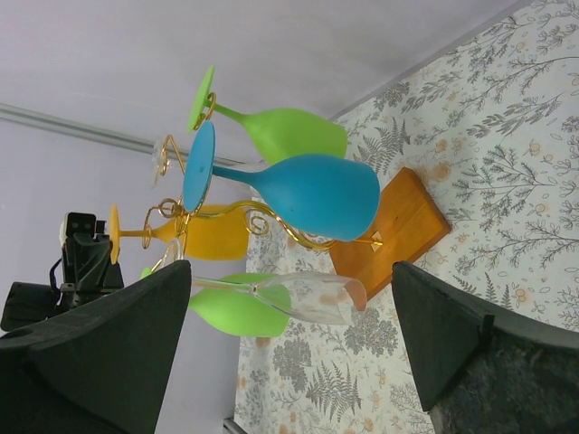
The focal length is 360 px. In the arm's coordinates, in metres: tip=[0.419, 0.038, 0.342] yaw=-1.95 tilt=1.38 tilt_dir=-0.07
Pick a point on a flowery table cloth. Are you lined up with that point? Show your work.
Flowery table cloth: pixel (483, 122)
Going straight down, the gripper lands: right of the image
Offset right in the image ~ -0.073 m
Offset up in the image ~ 0.236 m
Image right, in the arm's axes = (cos(yaw), sin(yaw)) = (cos(-1.95), sin(-1.95)) = (-0.370, -0.929)
Image up, in the arm's axes = (-sin(yaw), cos(yaw)) = (0.929, -0.370)
Move = offset right * image right + offset up * image up = -0.073 * (-0.370, -0.929) + 0.236 * (0.929, -0.370) = (0.246, -0.020) m
Target = tip + move = (0.419, 0.038) + (0.246, -0.020) = (0.665, 0.018) m
Length of the move = sqrt(0.246**2 + (-0.020)**2) = 0.247 m
Lined up (within 0.02 m)? 0.247 >= 0.02, so no
